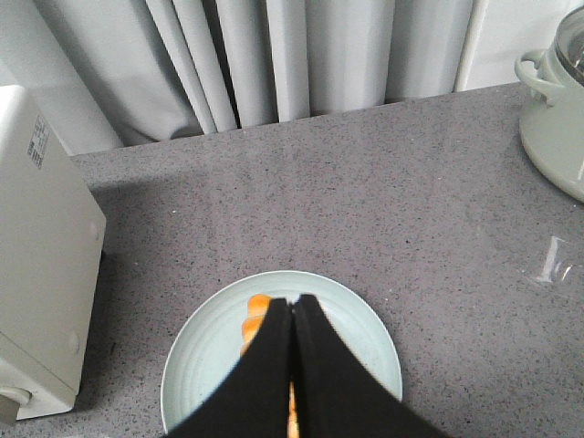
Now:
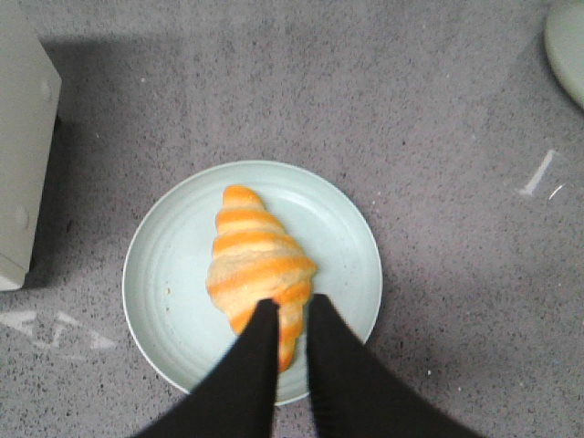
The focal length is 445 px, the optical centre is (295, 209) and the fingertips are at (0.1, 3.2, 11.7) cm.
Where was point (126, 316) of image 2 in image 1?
[165, 429]
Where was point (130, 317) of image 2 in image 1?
[168, 428]
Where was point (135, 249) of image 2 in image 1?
[171, 364]
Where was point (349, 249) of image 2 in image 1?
[367, 347]
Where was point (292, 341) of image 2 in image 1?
out of view
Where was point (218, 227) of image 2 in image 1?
[244, 336]
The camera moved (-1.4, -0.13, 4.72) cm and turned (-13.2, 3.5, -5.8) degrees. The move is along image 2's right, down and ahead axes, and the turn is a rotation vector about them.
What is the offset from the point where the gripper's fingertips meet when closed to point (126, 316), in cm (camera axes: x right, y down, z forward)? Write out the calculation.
Match in image 1: (165, 429)
Lens distortion: small, but the parallax is too slight for a reliable depth
Depth by eye ≈ 32.8 cm
Right of the camera = (x - centre x) * depth / focal length = (126 - 295) * 32.8 / 445 = -12.5 cm
Down from the camera = (y - centre y) * depth / focal length = (316 - 209) * 32.8 / 445 = 7.9 cm
From the fingertips = (right, down, depth) - fingertips = (-12.5, 7.9, 32.8) - (0.1, 3.2, 11.7) = (-12.6, 4.7, 21.1) cm
Between the fingers? no
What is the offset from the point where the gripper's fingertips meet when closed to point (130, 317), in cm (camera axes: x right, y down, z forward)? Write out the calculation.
Match in image 1: (168, 428)
Lens distortion: small, but the parallax is too slight for a reliable depth
Depth by eye ≈ 33.0 cm
Right of the camera = (x - centre x) * depth / focal length = (130 - 295) * 33.0 / 445 = -12.2 cm
Down from the camera = (y - centre y) * depth / focal length = (317 - 209) * 33.0 / 445 = 8.0 cm
From the fingertips = (right, down, depth) - fingertips = (-12.2, 8.0, 33.0) - (0.1, 3.2, 11.7) = (-12.3, 4.8, 21.3) cm
Between the fingers? no
